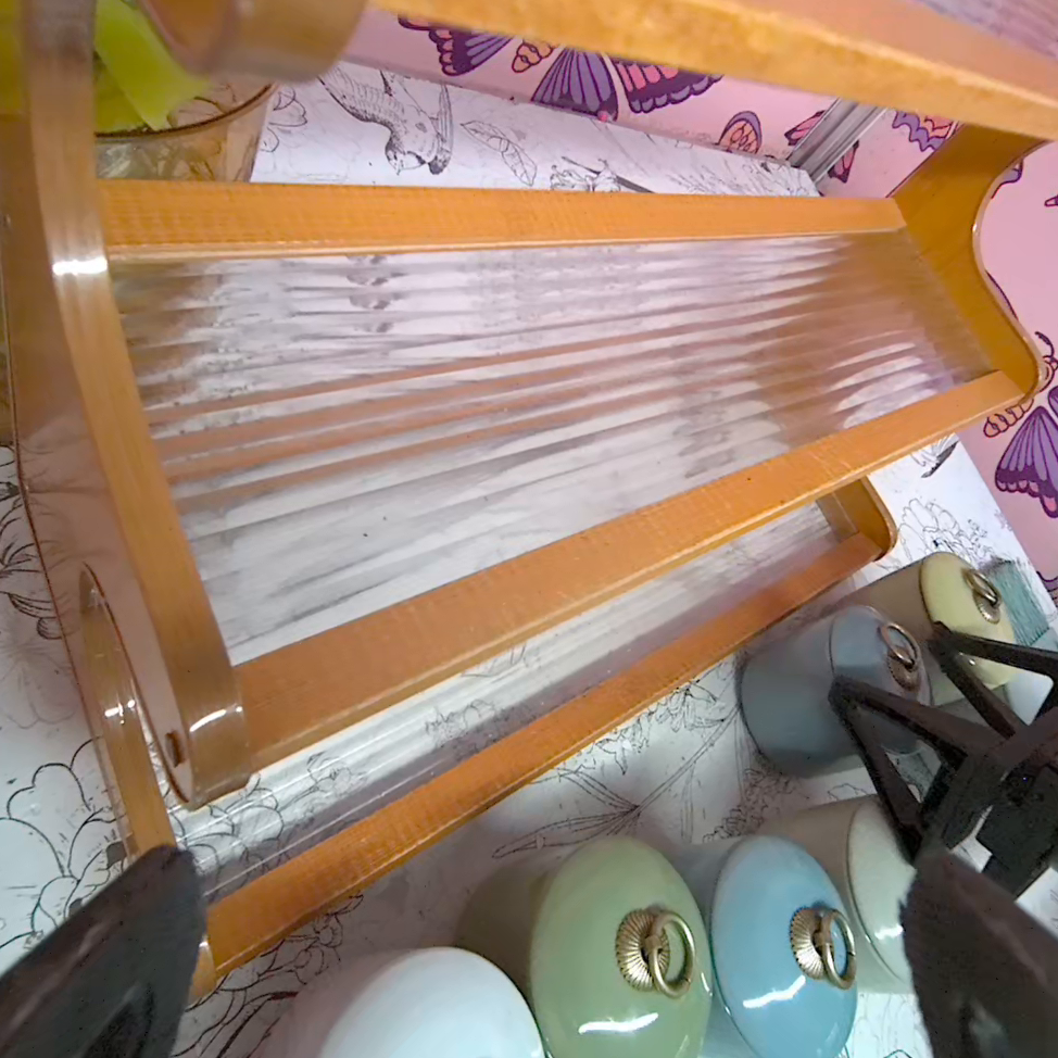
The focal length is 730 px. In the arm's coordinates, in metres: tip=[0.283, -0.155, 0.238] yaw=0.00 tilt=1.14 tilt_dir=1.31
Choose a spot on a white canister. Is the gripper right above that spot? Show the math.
White canister: pixel (401, 1049)
Going straight down, the gripper lands at: (243, 972)
Offset right in the image ≈ 0.033 m
Offset up in the image ≈ -0.019 m
Image right, in the arm's axes = (cos(yaw), sin(yaw)) = (cos(0.00), sin(0.00)) = (1.000, 0.000)
Image up, in the arm's axes = (-sin(yaw), cos(yaw)) = (0.000, 1.000)
Move = offset right · image right + offset up · image up = 0.033 · (1.000, 0.000) + (-0.019) · (0.000, 1.000) = (0.033, -0.019) m
Goal = tip + move = (0.283, -0.155) + (0.033, -0.019) = (0.316, -0.174) m
Distance to move = √(0.033² + (-0.019)²) = 0.038 m
Lined up (within 0.02 m)? 0.038 ≥ 0.02, so no
